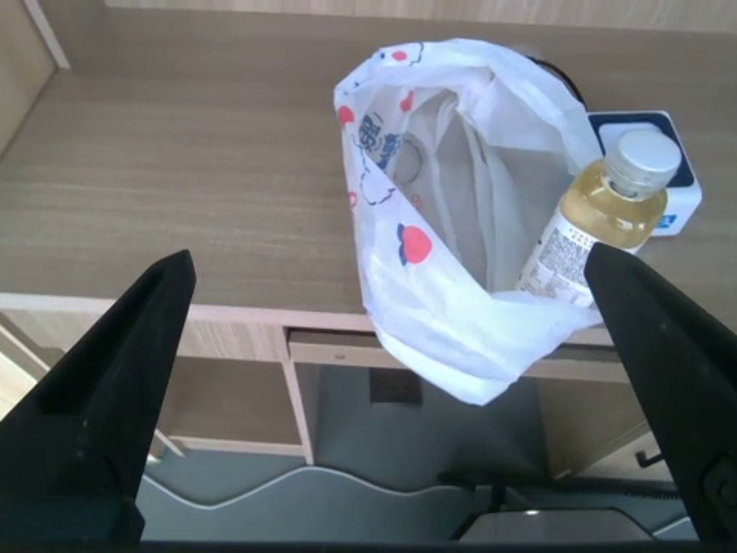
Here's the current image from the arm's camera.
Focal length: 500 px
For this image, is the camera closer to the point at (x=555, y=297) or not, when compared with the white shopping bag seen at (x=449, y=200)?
Yes.
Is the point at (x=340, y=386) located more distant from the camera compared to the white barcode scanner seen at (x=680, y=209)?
Yes.
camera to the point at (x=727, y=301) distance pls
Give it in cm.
Roughly 48 cm.
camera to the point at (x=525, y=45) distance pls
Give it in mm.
Roughly 684 mm.
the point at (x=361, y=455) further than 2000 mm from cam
No.
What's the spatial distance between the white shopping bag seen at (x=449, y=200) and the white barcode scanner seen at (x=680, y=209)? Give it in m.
Roughly 0.21 m.
